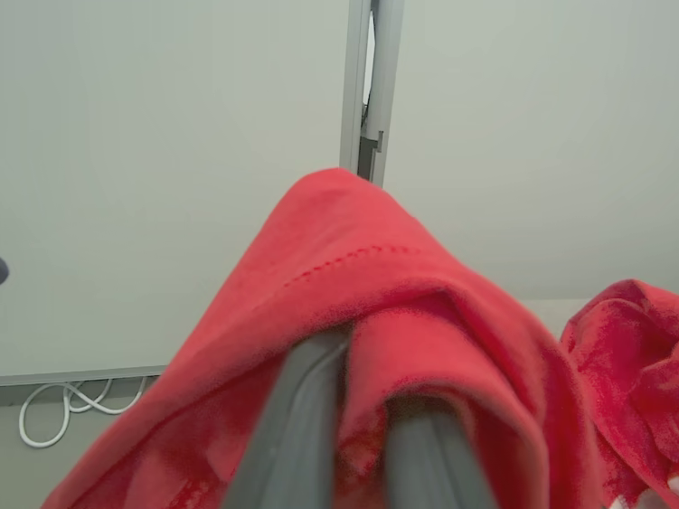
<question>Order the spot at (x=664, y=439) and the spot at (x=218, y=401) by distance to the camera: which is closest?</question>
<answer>the spot at (x=218, y=401)</answer>
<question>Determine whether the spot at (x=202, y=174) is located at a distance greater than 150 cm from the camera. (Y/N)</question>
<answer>N</answer>
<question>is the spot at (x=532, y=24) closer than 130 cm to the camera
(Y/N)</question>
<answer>Y</answer>
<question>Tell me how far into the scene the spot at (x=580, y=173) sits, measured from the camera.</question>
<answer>around 79.2 cm</answer>
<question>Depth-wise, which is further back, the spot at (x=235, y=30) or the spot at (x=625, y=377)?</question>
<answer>the spot at (x=235, y=30)</answer>
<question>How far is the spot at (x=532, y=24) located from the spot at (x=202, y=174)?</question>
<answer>around 56.2 cm</answer>
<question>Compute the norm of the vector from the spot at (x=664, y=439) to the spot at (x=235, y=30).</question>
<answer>around 64.7 cm</answer>
